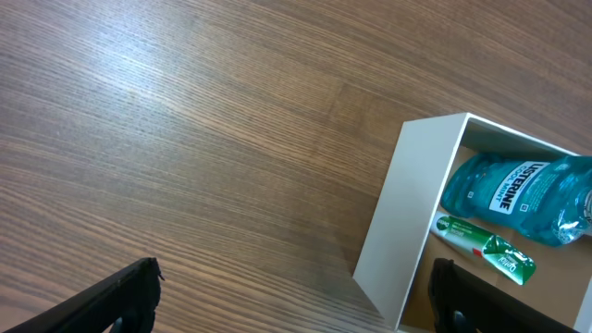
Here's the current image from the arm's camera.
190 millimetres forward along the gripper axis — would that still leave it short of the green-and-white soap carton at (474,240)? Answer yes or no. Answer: no
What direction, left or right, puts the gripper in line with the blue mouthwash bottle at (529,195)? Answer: right
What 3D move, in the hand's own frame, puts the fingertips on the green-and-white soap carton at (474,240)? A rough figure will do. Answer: 160 millimetres right, 104 millimetres down, 141 millimetres forward
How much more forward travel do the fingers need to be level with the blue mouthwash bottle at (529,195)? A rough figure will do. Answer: about 135 millimetres
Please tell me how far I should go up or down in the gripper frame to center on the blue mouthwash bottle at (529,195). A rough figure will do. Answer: 54 millimetres down
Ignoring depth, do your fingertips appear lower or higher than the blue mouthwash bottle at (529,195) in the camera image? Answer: lower
